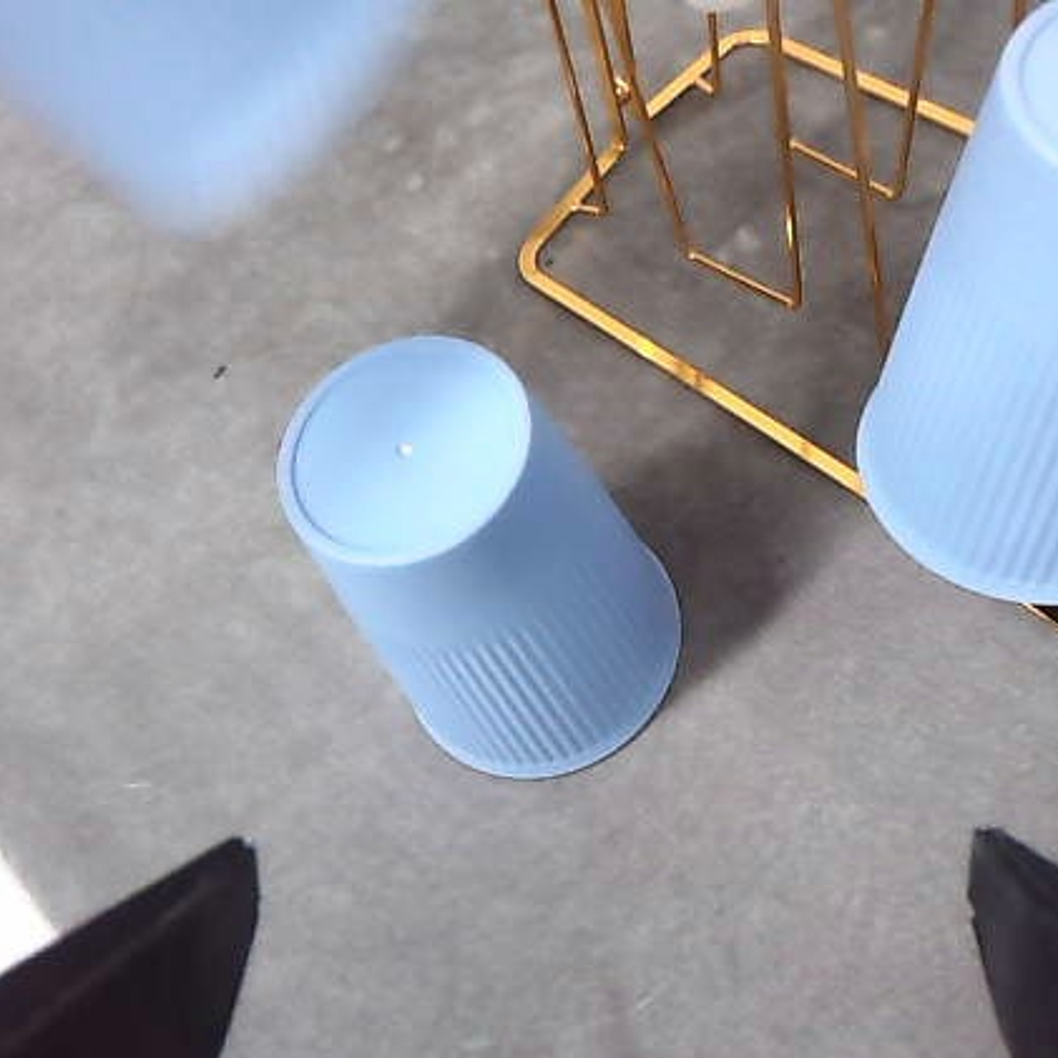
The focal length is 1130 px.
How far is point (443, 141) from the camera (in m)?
0.421
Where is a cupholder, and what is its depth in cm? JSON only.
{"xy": [654, 338], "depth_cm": 36.4}
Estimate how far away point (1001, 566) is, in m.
0.239
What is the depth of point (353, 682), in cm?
33.4
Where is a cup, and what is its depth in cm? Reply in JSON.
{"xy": [471, 551], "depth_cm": 22.7}
